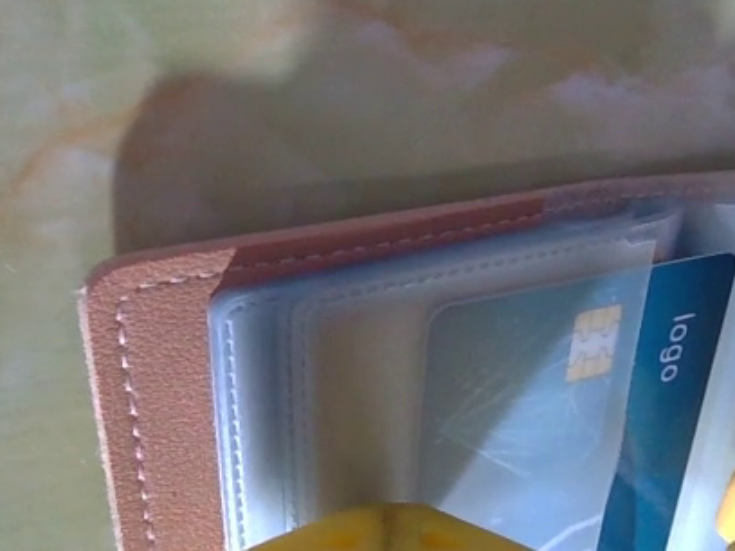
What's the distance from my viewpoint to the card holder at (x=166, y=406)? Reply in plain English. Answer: 8.2 centimetres, roughly.
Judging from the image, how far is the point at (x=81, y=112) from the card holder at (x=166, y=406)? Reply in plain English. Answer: They're about 3.4 centimetres apart.
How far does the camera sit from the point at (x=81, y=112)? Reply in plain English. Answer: The camera is 7.0 centimetres from the point at (x=81, y=112).
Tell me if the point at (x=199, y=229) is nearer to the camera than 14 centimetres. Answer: yes
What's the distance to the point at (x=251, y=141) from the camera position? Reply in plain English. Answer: 7.8 centimetres, roughly.
